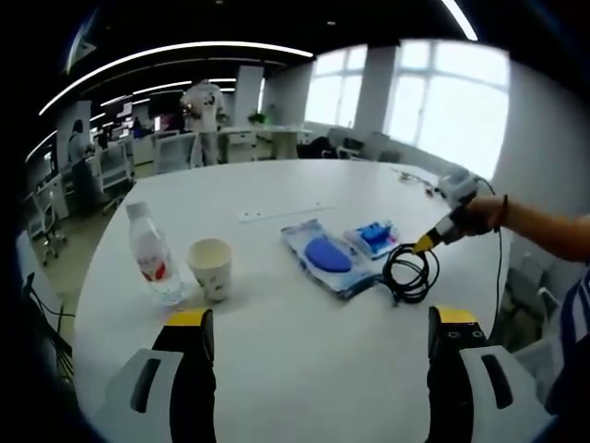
<question>How far is the thin white strip at (281,213) located from the blue tissue pack at (371,236)? Measure in cm. Answer in a sentence.</question>
<answer>The segment joining the thin white strip at (281,213) and the blue tissue pack at (371,236) has a length of 24.8cm.</answer>
<question>Checking: how far is the person at (203,106) from my camera right now? Measure in cm. Answer in a sentence.</question>
<answer>The estimated depth of the person at (203,106) from the camera is 171.9cm.</answer>
<question>Please compute the straight-line distance between the paper cup at (210,269) and the white table at (304,351). Measure in cm. Answer in a sentence.</question>
<answer>The straight-line distance between the paper cup at (210,269) and the white table at (304,351) is 16.3cm.</answer>
<question>Give me the range from the camera to the white table at (304,351). Measure in cm. Answer in a sentence.</question>
<answer>The range from the camera to the white table at (304,351) is 22.4cm.</answer>
<question>Who's closer to the camera, the thin white strip at (281,213) or the paper cup at (210,269)? Answer in a sentence.</question>
<answer>Between the paper cup at (210,269) and the thin white strip at (281,213), the nearer to the camera turns out to be the paper cup.</answer>
<question>depth from camera for the spot at pixel (409,347)
Measure in cm. Answer in a sentence.</question>
<answer>The estimated depth of the spot at pixel (409,347) from the camera is 23.5cm.</answer>
<question>Depth reading at the spot at pixel (215,367)? Measure in cm. Answer in a sentence.</question>
<answer>By my estimate, the spot at pixel (215,367) is 17.5cm from the camera.</answer>
<question>what is distance between the person at (203,106) and the spot at pixel (409,347)
Measure in cm. Answer in a sentence.</question>
<answer>The Euclidean distance from the person at (203,106) to the spot at pixel (409,347) measures 265.5cm.</answer>
